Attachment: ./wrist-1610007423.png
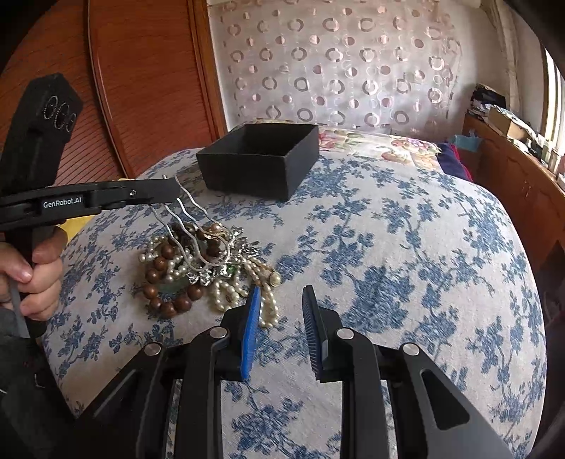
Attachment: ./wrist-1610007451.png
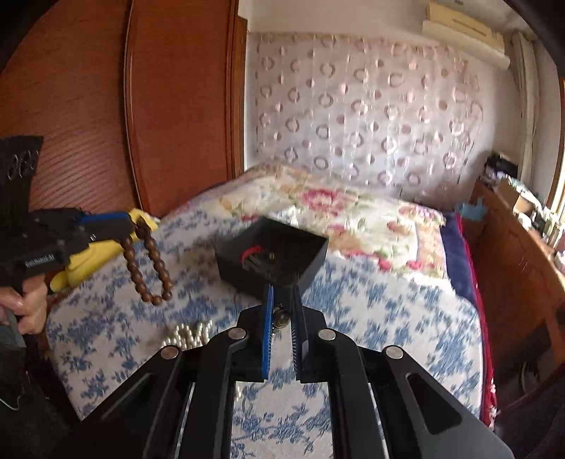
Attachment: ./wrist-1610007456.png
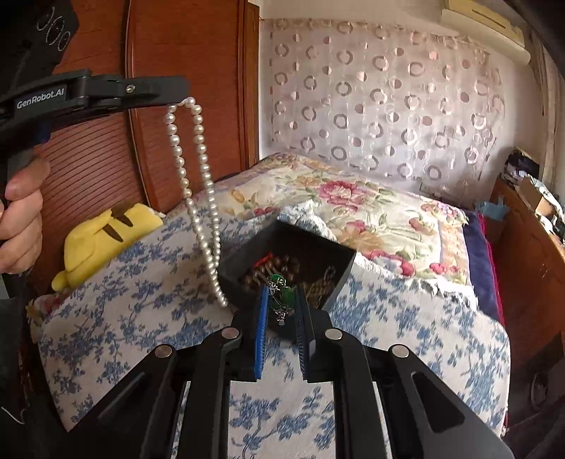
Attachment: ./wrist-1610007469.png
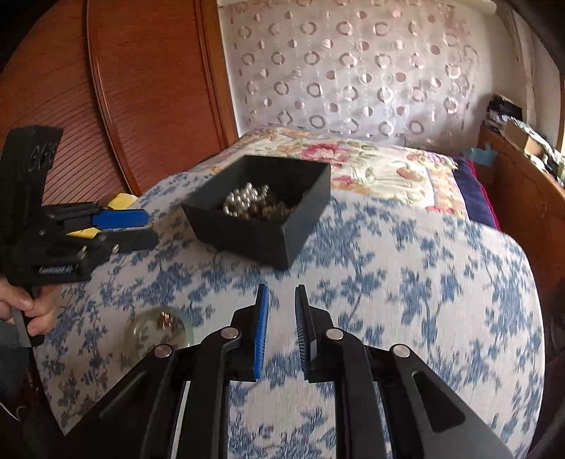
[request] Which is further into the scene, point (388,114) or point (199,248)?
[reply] point (388,114)
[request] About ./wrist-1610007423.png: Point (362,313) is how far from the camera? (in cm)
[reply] approximately 14.3 centimetres
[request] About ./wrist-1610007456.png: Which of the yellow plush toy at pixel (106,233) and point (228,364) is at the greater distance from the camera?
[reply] the yellow plush toy at pixel (106,233)
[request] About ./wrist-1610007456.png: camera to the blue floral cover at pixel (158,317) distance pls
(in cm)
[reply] approximately 24.2 centimetres
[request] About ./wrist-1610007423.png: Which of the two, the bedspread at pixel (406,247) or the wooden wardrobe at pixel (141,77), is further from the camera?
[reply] the wooden wardrobe
